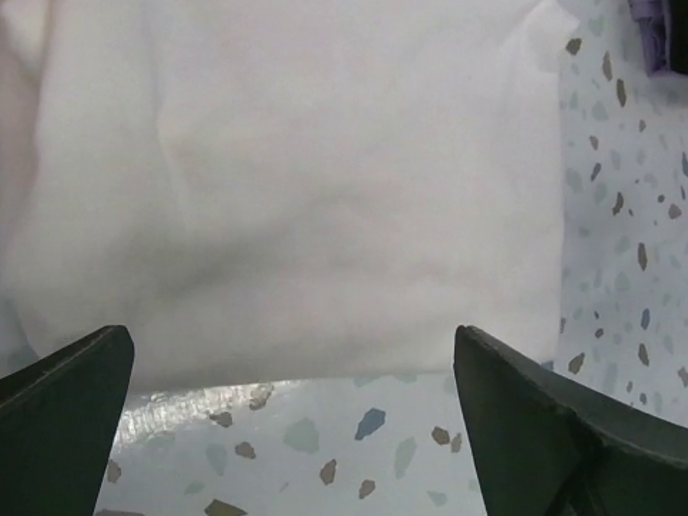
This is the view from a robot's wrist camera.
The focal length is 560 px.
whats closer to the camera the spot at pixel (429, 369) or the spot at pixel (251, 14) spot at pixel (251, 14)
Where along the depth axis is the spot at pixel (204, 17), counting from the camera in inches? 7.6
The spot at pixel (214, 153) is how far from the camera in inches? 7.5
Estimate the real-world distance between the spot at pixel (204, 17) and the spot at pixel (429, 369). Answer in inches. 7.1
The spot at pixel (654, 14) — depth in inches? 16.0
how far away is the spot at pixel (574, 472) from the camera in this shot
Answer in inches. 3.2
